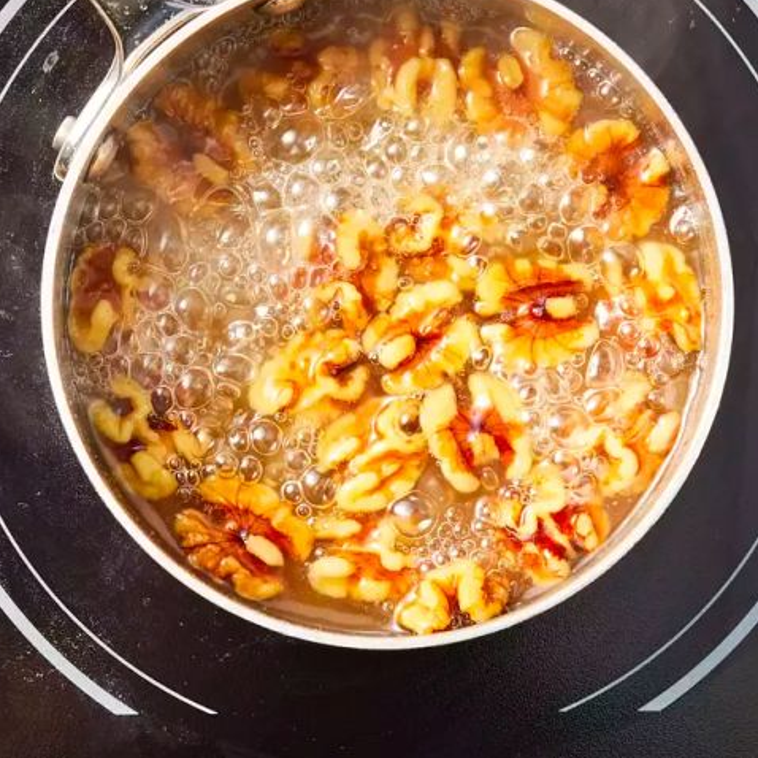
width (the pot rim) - 16.1 centimeters
